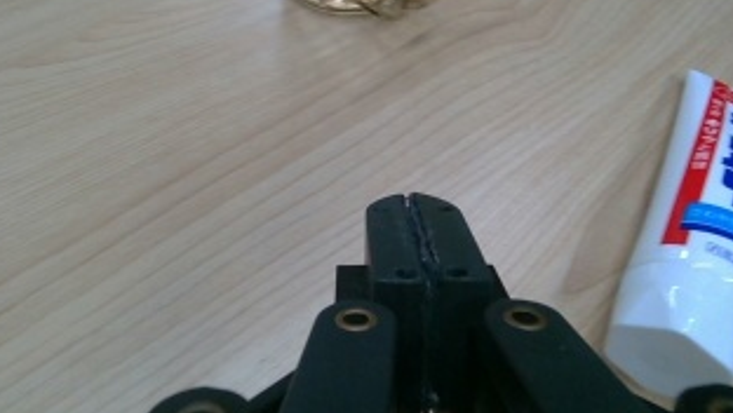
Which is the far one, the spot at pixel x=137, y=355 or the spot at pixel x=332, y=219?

the spot at pixel x=332, y=219

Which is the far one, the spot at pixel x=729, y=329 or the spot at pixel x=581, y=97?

the spot at pixel x=581, y=97

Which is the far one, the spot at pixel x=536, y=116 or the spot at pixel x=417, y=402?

the spot at pixel x=536, y=116

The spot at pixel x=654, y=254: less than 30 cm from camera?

yes

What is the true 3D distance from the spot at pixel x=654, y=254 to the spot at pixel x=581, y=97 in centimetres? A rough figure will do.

9 cm

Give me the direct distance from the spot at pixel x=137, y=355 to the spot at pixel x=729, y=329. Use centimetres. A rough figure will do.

19 cm

